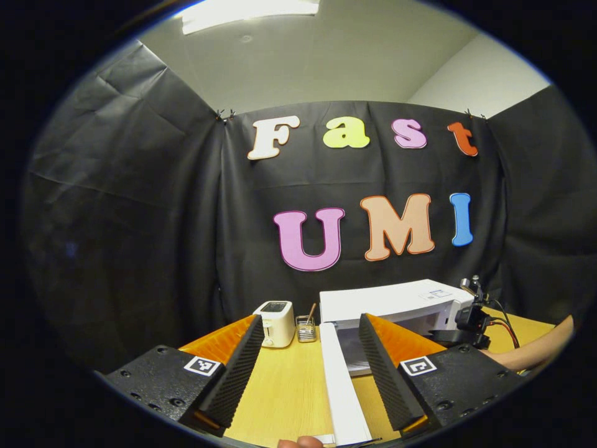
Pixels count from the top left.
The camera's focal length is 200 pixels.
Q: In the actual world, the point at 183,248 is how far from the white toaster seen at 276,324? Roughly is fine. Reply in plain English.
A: roughly 48 cm
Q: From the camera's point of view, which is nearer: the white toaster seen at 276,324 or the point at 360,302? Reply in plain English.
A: Closer: the point at 360,302
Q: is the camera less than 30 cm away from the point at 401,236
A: No
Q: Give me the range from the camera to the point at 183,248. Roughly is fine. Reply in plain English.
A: The point at 183,248 sits about 69 cm away.
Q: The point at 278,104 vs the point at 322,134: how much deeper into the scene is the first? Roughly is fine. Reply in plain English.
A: That's about 28 cm.
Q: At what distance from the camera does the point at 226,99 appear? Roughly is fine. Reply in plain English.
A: About 117 cm.
